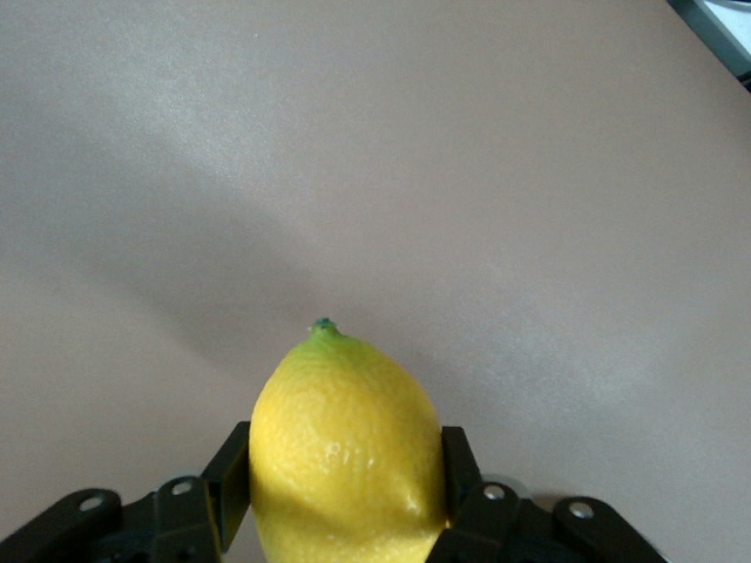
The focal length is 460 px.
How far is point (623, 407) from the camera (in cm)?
29.4
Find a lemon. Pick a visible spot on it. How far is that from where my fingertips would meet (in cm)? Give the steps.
Where the fingertips would meet: at (350, 458), depth ≈ 16.4 cm
Lemon: at (347, 454), depth ≈ 11.9 cm
Forward = object depth - fingertip depth = 11.9 - 16.4 = -4.5 cm
Right of the fingertips ≈ 0.2 cm
Down from the fingertips ≈ -1.8 cm
Distance = sqrt(forward^2 + right^2 + down^2) = sqrt((-4.5)^2 + 0.2^2 + (-1.8)^2) = 4.9 cm
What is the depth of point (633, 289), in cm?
28.2
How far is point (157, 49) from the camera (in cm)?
23.0
